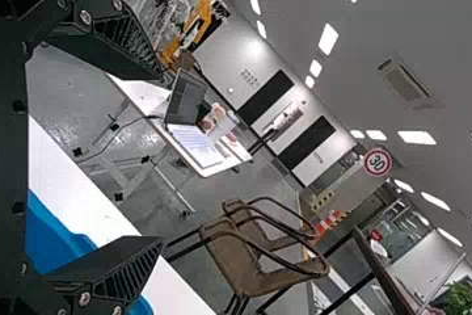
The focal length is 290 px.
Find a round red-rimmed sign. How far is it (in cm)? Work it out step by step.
Position in the image: (376, 158)
Endpoints: (378, 148), (378, 176)
Size in pixels = 176 - 148 = 28 px
True size ≈ 46.1 cm
Distance from the camera = focal length * true size / size in pixels = 290 * 46.1 / 28 = 477.5 cm
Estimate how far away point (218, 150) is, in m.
1.542
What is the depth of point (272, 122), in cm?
893.9
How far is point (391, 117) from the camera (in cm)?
547.0
